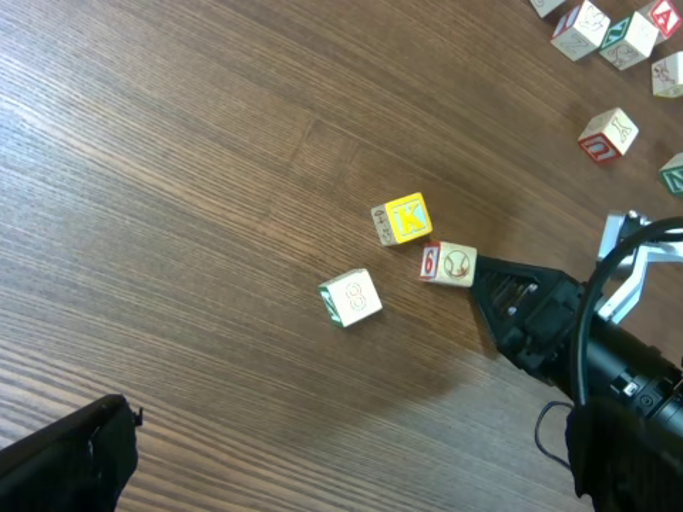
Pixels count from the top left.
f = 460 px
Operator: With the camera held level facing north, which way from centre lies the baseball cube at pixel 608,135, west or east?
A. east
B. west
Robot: A
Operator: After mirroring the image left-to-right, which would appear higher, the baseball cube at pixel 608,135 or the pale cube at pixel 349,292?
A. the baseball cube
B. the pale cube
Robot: A
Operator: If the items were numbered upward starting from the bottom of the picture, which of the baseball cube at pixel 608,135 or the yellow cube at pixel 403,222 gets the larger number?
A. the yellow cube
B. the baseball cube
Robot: B
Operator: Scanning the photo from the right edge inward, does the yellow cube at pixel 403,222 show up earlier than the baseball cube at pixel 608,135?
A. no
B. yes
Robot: A
